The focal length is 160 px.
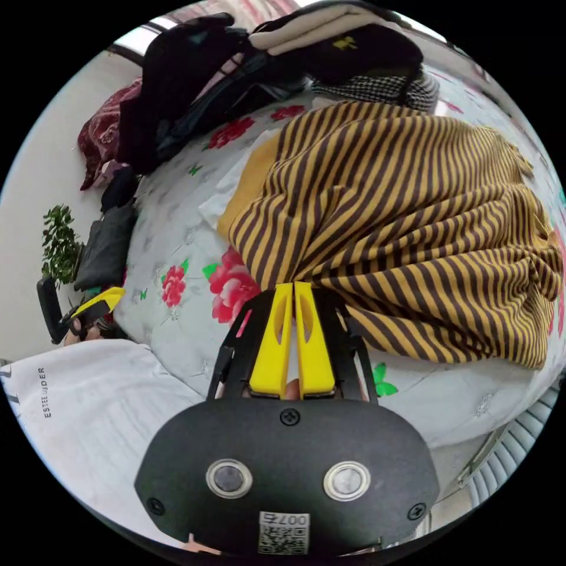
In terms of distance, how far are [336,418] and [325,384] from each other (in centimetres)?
1.7

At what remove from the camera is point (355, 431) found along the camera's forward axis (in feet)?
0.124

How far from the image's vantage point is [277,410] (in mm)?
46

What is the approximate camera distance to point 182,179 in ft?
0.994

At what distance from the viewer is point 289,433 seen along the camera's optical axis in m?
0.039

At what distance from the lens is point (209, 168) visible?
26.0cm

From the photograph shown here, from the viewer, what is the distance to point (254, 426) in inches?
1.62

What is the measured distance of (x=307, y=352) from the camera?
7.1 cm

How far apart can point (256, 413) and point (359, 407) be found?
0.035 meters

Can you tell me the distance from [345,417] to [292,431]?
0.058 feet

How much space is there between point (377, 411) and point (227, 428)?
0.164ft

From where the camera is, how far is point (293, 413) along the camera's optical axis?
0.046m

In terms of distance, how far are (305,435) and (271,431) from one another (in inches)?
0.41

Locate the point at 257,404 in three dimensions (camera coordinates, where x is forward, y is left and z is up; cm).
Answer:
(4.8, 0.9, -3.9)

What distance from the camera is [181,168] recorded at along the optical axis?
0.315 meters

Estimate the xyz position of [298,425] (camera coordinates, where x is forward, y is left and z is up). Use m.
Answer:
(0.041, -0.004, -0.043)

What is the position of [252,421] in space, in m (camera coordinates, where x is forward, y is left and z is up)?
(0.043, 0.010, -0.042)
